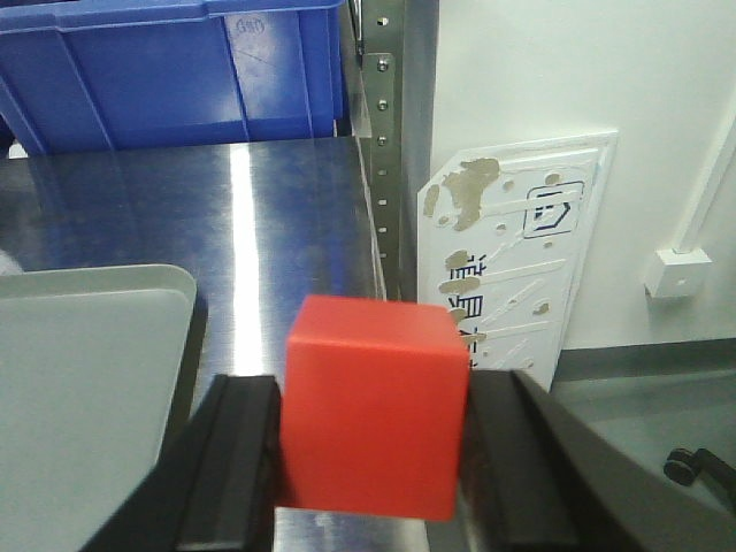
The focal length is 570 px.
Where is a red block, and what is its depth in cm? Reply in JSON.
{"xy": [374, 403], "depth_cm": 9.6}
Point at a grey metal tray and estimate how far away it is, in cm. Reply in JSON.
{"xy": [93, 338], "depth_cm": 36.6}
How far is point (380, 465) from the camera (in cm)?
9.8
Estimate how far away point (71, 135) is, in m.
0.565
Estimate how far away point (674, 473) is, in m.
1.135
